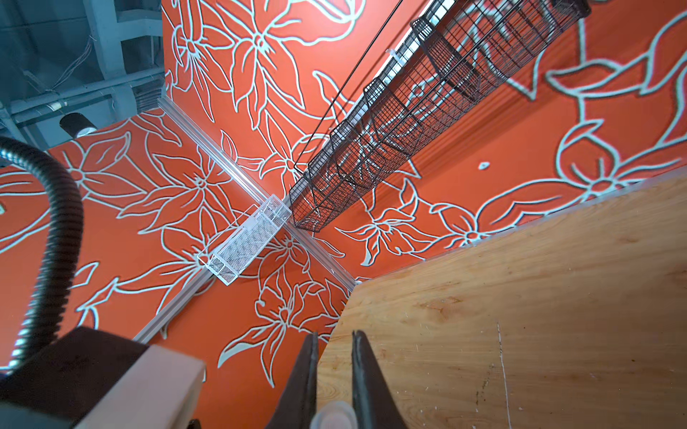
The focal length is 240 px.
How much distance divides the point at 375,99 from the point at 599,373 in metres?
0.47

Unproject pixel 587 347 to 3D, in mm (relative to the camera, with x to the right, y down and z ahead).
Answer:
(291, 151, 277)

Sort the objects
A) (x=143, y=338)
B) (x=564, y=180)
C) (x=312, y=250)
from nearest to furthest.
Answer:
(x=564, y=180), (x=143, y=338), (x=312, y=250)

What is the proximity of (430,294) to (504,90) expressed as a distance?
1.322 feet

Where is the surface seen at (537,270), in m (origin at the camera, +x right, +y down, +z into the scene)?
(0.326, 0.095, 0.389)

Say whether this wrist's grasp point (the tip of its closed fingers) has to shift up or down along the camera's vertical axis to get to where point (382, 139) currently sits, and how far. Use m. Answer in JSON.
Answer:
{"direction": "up", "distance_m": 0.183}

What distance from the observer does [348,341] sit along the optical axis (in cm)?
68.0

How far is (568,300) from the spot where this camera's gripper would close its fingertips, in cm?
39.7

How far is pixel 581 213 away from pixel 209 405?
2.895 feet

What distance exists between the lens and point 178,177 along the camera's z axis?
79.1cm

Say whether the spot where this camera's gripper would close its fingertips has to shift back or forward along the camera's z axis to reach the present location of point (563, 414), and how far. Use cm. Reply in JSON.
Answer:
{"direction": "forward", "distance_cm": 16.2}

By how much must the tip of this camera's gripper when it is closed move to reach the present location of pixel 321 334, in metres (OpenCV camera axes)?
(-0.046, 0.357, 0.731)

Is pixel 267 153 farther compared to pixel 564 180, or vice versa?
pixel 267 153

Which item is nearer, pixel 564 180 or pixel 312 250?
pixel 564 180

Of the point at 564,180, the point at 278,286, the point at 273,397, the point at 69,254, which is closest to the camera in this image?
the point at 69,254

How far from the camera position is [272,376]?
0.70 meters

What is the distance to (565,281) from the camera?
345 millimetres

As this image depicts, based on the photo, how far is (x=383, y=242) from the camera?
0.75m

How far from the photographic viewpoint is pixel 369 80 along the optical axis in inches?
18.85

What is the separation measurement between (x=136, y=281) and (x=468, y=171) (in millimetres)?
848

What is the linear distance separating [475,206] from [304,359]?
1.847ft

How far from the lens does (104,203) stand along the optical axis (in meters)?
0.66

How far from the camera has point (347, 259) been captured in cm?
89.2

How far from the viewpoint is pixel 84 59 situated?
79.59 inches

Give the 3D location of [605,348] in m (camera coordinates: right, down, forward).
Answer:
(0.298, 0.146, 0.265)

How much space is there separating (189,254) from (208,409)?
38.3cm

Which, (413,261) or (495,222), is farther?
(413,261)
